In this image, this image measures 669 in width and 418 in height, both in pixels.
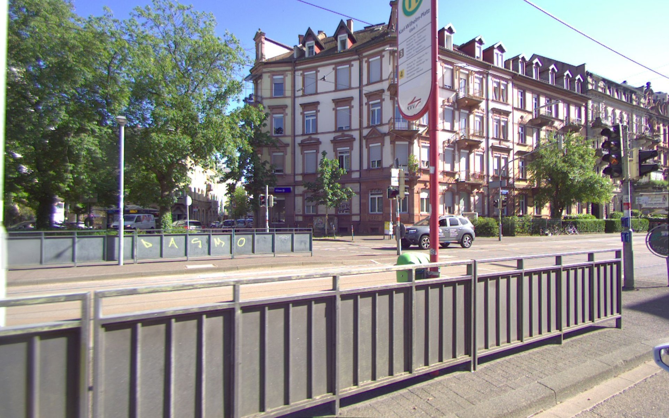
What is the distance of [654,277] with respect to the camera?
26.6ft

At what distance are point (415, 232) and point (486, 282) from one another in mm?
8908

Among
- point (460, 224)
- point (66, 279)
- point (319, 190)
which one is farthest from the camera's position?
point (319, 190)

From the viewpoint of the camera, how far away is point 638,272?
29.5ft

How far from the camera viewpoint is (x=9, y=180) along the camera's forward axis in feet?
56.0

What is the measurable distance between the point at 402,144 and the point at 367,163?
3319 millimetres

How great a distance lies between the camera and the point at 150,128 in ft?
56.3

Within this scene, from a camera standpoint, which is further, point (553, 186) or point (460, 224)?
point (553, 186)

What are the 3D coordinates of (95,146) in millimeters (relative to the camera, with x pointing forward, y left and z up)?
(16062, 11313, 2909)

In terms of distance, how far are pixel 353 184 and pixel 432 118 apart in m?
27.7

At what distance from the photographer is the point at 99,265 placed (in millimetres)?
9614

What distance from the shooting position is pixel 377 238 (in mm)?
24690

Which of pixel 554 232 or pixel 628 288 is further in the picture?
pixel 554 232

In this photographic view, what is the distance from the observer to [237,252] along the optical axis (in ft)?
38.1

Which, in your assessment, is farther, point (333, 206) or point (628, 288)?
point (333, 206)

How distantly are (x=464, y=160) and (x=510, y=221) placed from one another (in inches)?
273

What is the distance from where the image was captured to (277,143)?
32790 millimetres

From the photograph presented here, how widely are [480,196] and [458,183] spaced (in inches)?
154

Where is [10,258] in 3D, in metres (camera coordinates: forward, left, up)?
(8.81, 8.39, -1.17)

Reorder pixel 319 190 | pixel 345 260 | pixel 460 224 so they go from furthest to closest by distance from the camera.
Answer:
pixel 319 190
pixel 460 224
pixel 345 260

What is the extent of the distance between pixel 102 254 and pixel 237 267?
3.89 m

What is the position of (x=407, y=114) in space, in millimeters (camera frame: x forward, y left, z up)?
(3260, -670, 891)

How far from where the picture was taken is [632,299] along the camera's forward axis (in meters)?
6.03
